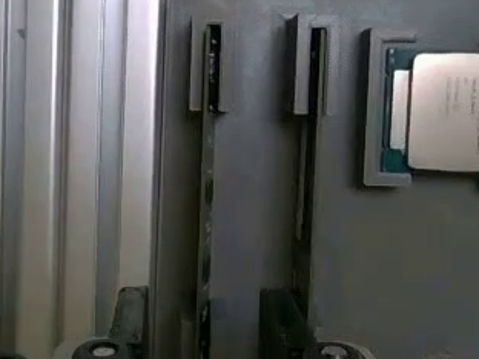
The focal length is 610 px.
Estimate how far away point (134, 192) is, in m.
0.246
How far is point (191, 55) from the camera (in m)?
0.217
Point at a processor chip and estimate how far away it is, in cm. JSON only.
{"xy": [461, 91], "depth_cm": 21.4}
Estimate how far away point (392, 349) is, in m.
0.234
